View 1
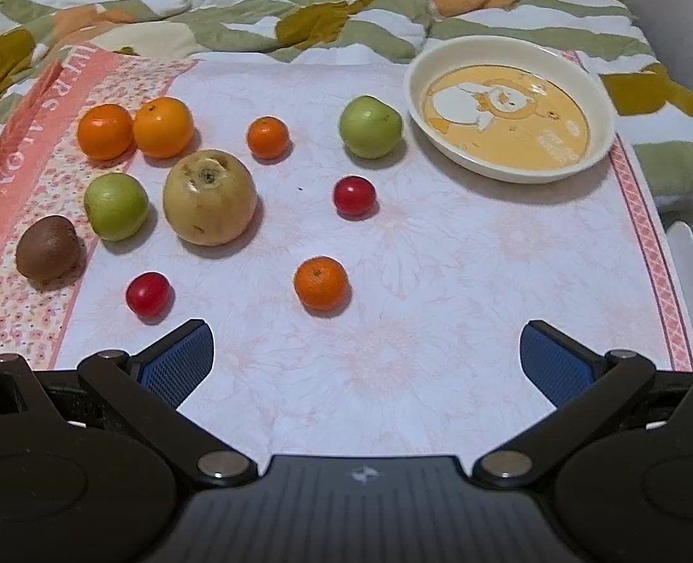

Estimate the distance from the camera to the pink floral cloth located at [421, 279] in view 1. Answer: 13.6 inches
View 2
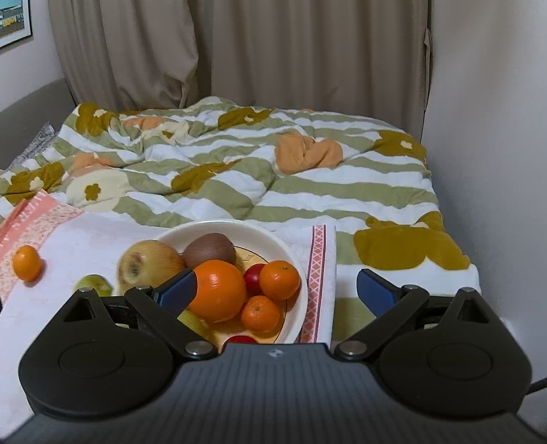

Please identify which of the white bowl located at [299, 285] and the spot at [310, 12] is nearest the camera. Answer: the white bowl located at [299, 285]
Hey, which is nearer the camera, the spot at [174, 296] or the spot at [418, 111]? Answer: the spot at [174, 296]
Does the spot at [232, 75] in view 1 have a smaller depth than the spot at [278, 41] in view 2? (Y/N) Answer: Y
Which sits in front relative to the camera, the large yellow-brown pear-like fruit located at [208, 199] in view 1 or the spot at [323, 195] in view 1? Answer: the large yellow-brown pear-like fruit located at [208, 199] in view 1
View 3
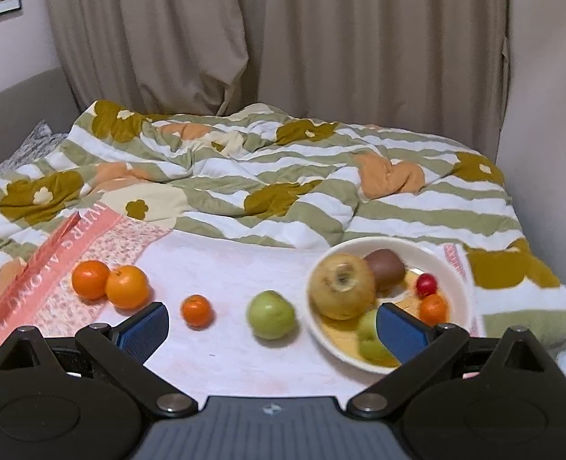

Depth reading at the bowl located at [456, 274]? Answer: 14.7 inches
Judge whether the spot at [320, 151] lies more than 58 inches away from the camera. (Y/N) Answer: N
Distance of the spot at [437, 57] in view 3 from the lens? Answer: 46.3 inches
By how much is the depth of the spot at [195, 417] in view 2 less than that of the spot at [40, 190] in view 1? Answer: 14.6 inches
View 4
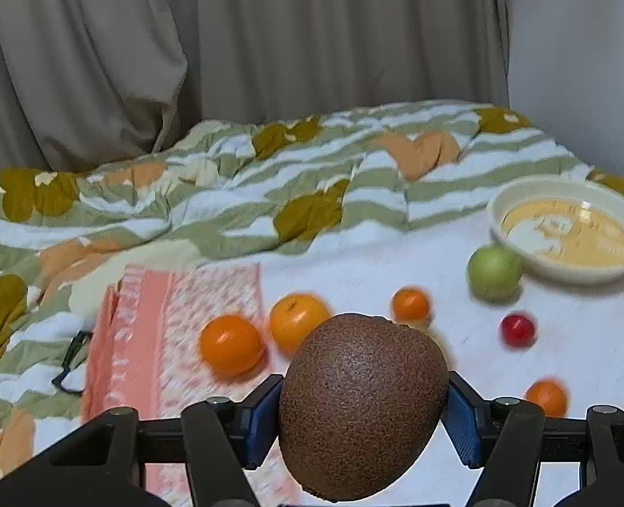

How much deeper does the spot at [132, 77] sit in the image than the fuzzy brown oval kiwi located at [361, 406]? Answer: 43.9 inches
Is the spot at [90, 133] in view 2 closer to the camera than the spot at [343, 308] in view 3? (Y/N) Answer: N
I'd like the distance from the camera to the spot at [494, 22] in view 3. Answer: 36.7 inches
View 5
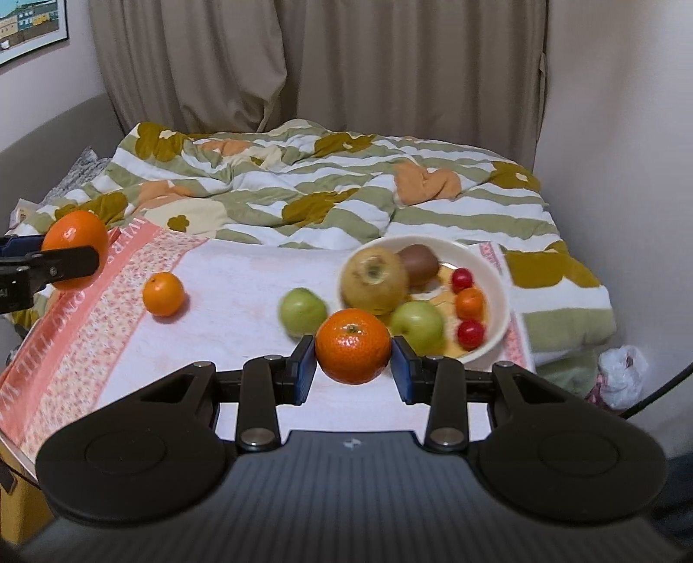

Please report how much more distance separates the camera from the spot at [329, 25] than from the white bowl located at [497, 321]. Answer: 29.7 inches
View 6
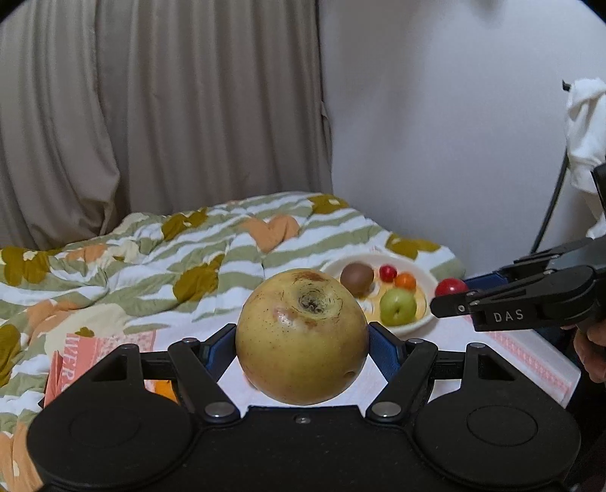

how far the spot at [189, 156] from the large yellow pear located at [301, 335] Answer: 55.6 inches
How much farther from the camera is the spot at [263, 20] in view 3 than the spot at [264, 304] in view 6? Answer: 42.9 inches
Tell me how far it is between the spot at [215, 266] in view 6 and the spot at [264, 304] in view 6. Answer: 30.6 inches
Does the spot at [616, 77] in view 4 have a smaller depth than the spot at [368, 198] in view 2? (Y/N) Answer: N
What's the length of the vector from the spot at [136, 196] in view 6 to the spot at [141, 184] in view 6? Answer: 2.6 inches
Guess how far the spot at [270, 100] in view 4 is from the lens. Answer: 60.1 inches
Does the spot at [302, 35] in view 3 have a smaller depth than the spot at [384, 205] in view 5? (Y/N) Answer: N
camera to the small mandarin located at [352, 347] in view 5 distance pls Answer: 5.0 inches
